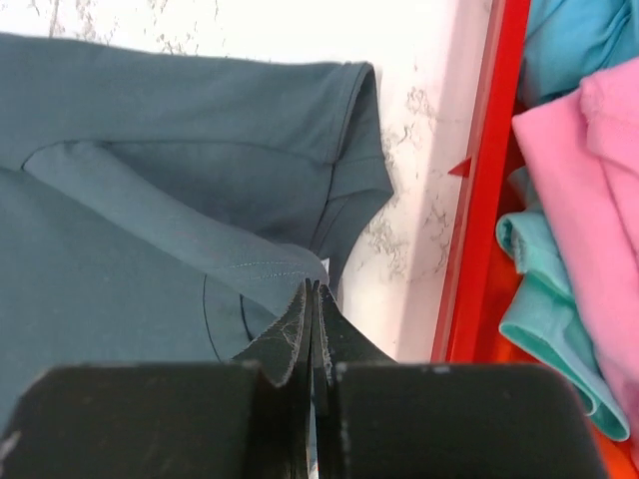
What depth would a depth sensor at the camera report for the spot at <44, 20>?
Depth: 28.4 cm.
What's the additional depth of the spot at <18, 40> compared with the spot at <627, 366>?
Something like 8.2 cm.
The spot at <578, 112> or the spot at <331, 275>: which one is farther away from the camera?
I think the spot at <331, 275>.
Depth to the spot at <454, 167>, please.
The spot at <454, 167> sits about 25.8 cm away.
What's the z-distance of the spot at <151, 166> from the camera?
Depth: 27.3 cm.
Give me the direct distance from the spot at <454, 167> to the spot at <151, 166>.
~20.8 cm
